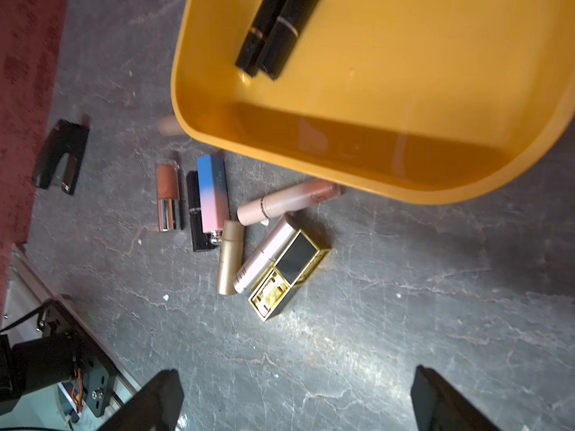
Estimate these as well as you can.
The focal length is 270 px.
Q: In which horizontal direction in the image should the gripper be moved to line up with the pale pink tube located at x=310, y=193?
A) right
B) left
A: A) right
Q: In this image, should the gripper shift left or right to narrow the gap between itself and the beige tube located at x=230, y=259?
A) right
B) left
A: B) left
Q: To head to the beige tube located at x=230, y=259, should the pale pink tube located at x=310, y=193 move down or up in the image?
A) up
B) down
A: B) down
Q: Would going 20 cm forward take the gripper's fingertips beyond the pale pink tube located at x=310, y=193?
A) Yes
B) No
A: A) Yes
